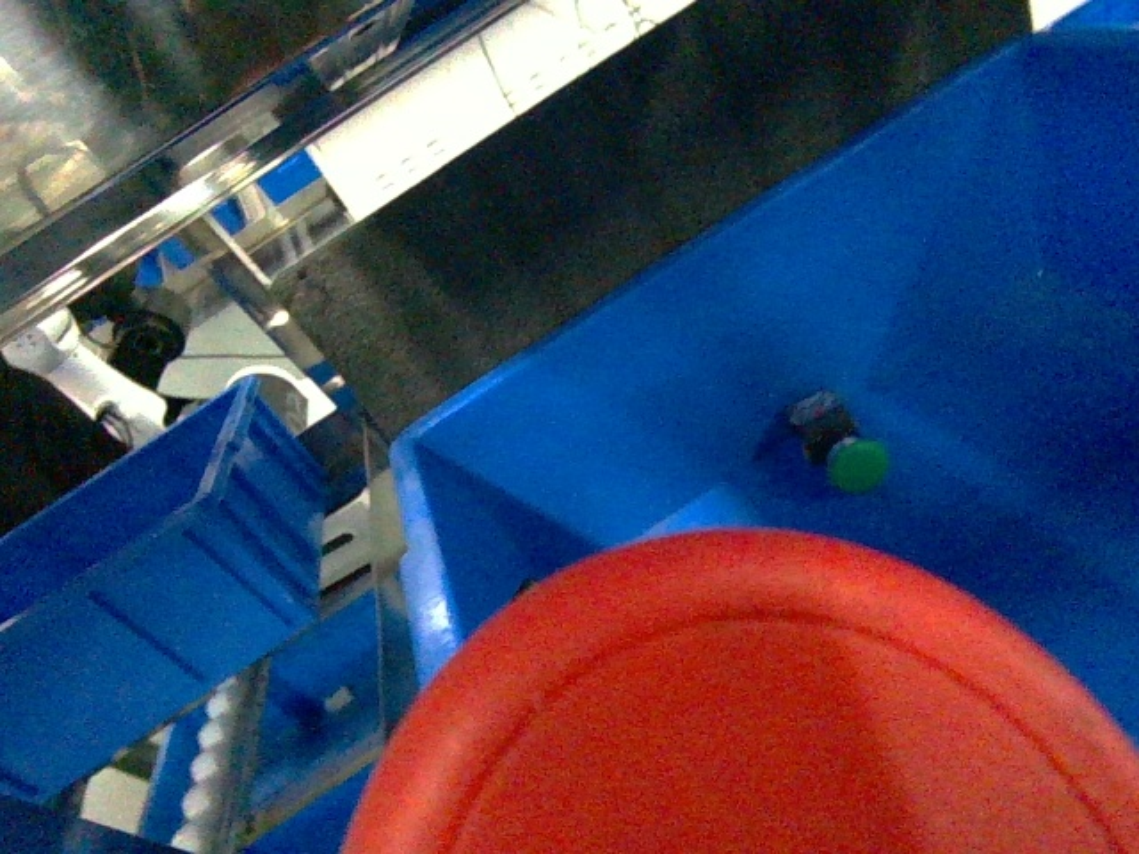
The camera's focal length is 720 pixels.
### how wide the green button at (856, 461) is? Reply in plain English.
The green button at (856, 461) is roughly 3.7 centimeters across.

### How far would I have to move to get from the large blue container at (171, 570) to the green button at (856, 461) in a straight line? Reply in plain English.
The vector from the large blue container at (171, 570) to the green button at (856, 461) has a length of 54.4 centimeters.

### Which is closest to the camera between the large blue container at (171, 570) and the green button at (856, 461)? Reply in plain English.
Of the large blue container at (171, 570) and the green button at (856, 461), nearest the camera position is the green button.

